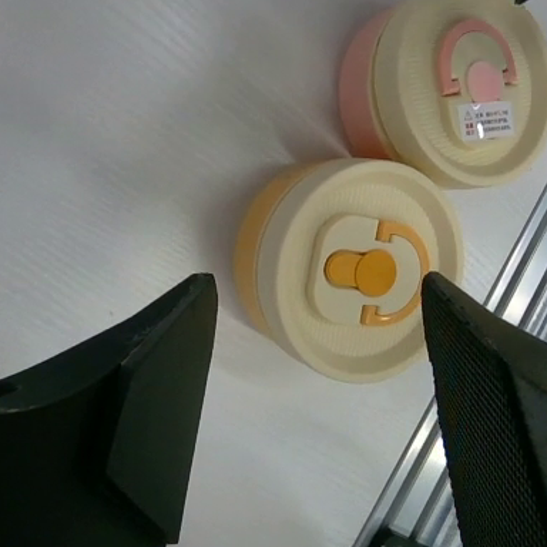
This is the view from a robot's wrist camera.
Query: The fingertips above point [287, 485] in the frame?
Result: yes
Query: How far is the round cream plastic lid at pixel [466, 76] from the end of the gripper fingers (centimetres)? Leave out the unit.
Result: 19.7
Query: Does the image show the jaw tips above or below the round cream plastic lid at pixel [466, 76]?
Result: below
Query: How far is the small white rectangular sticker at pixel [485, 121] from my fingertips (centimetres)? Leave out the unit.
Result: 19.5
